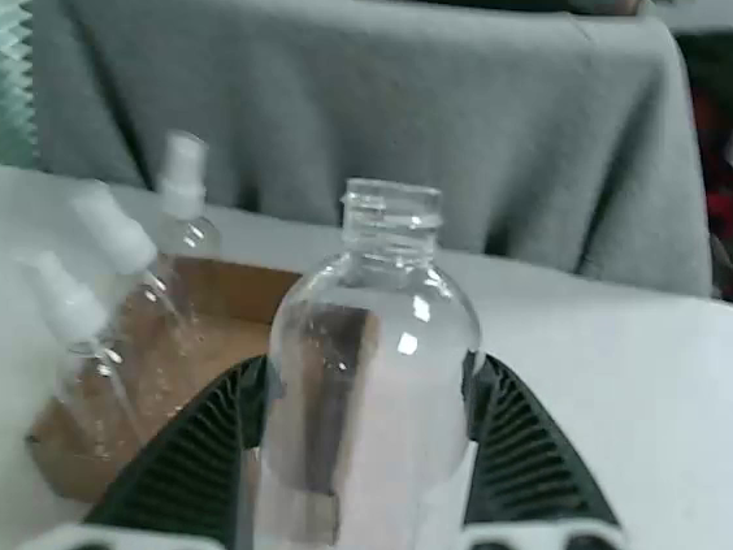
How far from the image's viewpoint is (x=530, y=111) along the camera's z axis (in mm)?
408

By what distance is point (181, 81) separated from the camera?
446mm

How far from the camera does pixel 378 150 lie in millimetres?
453

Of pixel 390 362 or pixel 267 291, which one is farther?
pixel 267 291

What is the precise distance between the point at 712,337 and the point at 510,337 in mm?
153

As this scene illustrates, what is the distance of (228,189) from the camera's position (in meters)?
0.501

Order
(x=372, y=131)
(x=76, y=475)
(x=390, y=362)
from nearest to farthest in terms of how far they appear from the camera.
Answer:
(x=390, y=362), (x=76, y=475), (x=372, y=131)

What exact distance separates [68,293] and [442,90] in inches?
10.93

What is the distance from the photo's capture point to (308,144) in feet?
1.504

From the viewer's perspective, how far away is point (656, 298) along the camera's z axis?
0.460m

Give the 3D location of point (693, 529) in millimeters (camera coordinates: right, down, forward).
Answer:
(176, 137, 322)

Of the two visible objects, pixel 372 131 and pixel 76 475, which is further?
pixel 372 131

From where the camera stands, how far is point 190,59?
43.0 cm

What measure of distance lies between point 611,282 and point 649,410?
12.4 cm

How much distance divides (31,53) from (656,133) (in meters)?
0.463

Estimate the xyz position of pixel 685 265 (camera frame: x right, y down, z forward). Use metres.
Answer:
(0.245, -0.007, 0.459)

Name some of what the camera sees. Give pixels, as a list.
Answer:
- clear bottle [371, 327]

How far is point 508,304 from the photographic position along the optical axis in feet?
1.431
